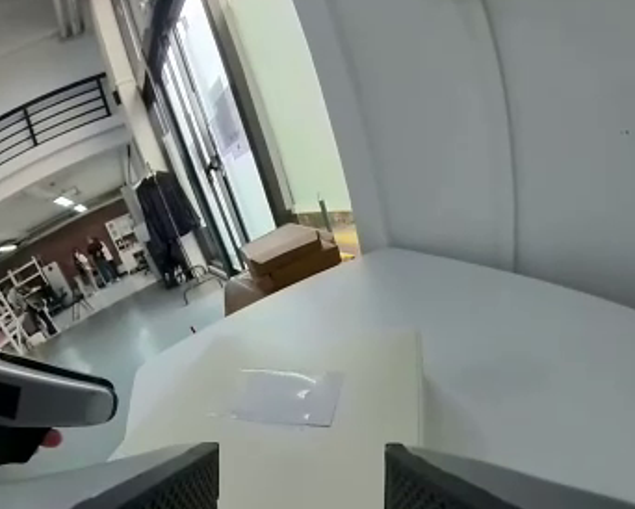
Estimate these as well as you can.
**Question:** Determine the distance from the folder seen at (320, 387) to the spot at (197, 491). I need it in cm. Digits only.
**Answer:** 15

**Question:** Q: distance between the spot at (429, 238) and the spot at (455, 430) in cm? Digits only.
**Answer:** 44

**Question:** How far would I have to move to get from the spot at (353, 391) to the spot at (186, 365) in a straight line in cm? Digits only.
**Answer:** 32

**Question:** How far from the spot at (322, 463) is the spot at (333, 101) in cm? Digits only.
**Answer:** 67

